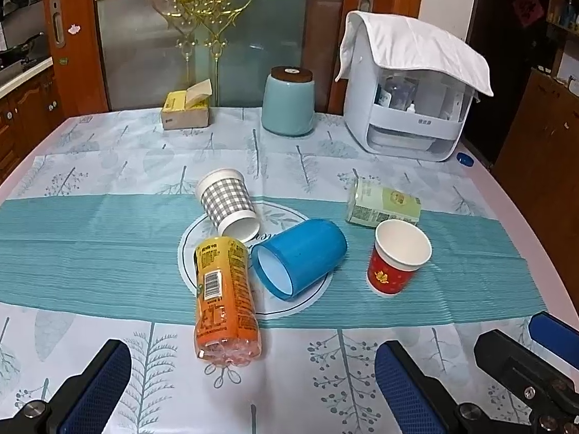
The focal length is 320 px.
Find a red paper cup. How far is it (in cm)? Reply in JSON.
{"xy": [400, 246], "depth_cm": 33.5}
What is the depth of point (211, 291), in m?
0.298
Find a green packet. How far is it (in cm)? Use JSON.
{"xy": [372, 204], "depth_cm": 40.8}
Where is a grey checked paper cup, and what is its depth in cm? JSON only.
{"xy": [223, 197], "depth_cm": 39.1}
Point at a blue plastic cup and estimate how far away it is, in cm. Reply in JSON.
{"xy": [301, 255], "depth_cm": 33.5}
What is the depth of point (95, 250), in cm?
40.0
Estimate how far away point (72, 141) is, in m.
0.615
